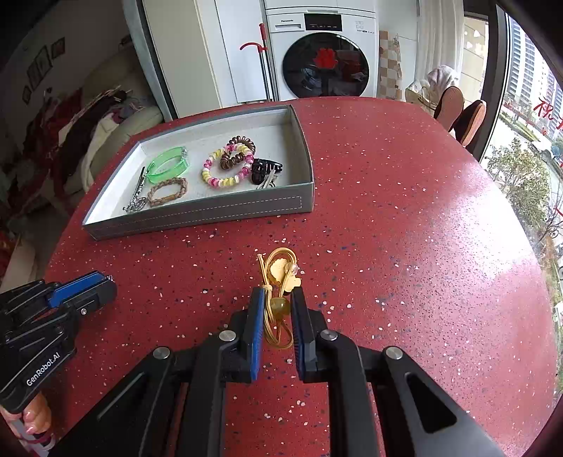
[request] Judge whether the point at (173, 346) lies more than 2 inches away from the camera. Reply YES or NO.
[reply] YES
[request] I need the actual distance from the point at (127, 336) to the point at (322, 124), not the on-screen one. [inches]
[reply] 15.3 inches
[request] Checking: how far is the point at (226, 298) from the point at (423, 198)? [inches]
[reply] 9.0 inches
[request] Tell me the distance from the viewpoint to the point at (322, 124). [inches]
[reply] 12.4 inches
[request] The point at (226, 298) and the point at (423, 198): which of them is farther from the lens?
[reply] The point at (423, 198)
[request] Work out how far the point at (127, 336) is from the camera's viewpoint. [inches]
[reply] 5.8 inches
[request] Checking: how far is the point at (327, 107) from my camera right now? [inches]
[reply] 14.1 inches
